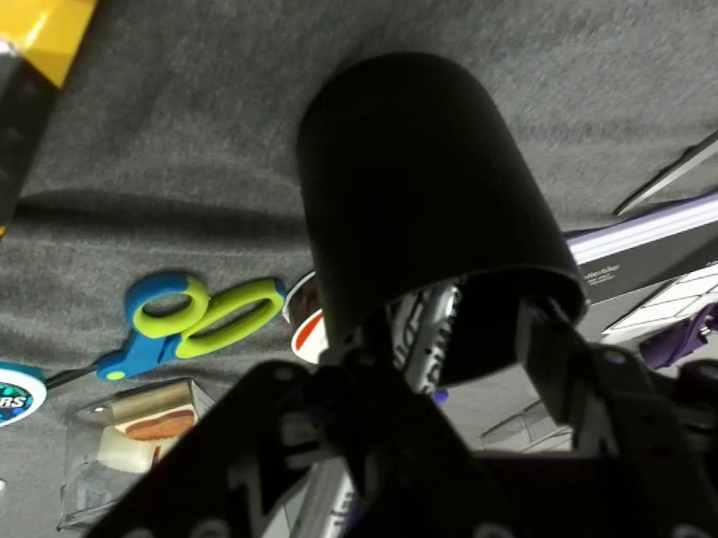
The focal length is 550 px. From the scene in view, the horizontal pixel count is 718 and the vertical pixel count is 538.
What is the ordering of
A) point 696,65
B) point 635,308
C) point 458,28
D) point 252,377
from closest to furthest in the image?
point 252,377, point 458,28, point 696,65, point 635,308

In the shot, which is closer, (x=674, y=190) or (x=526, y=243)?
(x=526, y=243)

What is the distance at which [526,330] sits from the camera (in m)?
0.160

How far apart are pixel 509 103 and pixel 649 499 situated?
0.674ft

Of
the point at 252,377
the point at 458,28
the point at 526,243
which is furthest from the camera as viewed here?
the point at 458,28

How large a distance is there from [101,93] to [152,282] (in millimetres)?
109

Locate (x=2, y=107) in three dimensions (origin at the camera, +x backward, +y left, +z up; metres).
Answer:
(-0.106, 0.069, 0.031)

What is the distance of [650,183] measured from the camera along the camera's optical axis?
36.6 cm

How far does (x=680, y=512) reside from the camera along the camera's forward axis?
0.238ft

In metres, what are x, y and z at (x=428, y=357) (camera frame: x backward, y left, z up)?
(-0.177, -0.022, -0.029)

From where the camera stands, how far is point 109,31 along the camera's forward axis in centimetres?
16.2

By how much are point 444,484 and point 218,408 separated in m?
0.048

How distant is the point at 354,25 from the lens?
0.187 meters

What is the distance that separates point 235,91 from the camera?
0.193 metres

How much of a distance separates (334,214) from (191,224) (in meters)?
0.098

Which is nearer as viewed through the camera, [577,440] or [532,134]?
[577,440]

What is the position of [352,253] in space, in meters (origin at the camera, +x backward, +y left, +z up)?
(-0.162, 0.002, 0.005)

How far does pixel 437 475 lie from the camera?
8.1 centimetres

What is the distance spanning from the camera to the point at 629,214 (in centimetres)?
40.1

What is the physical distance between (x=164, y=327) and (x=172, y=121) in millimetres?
133

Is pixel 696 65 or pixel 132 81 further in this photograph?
pixel 696 65

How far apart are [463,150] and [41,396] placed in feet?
0.908

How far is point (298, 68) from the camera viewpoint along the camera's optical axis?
194 millimetres
